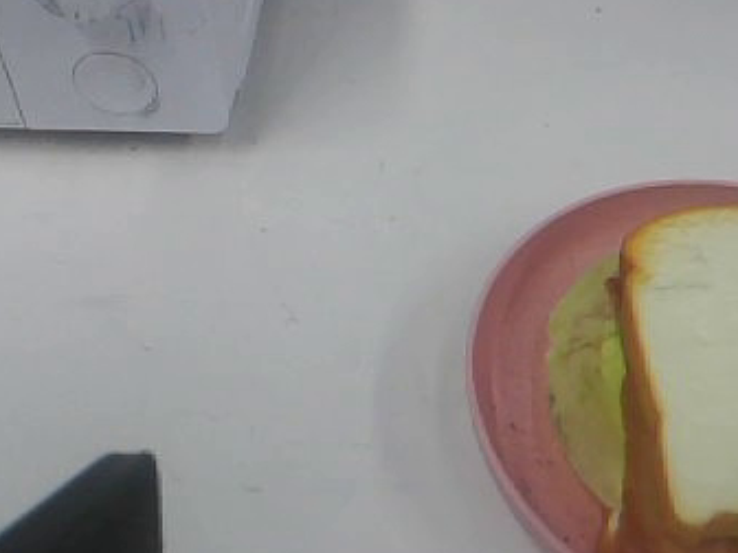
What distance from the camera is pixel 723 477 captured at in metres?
0.356

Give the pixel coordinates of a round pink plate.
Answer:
[512,363]

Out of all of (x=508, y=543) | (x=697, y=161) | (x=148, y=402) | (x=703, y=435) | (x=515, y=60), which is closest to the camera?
(x=703, y=435)

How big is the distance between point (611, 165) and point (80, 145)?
259 millimetres

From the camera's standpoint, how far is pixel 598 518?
39.5 cm

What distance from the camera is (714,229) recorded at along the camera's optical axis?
1.398ft

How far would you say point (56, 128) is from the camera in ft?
1.736

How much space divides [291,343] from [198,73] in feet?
0.429

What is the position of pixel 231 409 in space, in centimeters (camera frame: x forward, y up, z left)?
(44.5, -5.3, 5.4)

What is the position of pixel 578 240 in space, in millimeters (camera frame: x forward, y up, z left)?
(468, 16, -91)

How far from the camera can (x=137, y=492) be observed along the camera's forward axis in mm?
111

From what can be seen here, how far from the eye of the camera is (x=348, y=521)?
0.411 meters

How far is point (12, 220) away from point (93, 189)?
0.123ft

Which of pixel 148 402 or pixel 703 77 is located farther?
pixel 703 77

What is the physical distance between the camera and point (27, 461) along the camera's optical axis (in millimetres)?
435

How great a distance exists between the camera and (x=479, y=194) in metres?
0.518

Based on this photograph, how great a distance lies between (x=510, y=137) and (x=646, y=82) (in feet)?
0.287

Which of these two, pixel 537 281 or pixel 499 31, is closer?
pixel 537 281
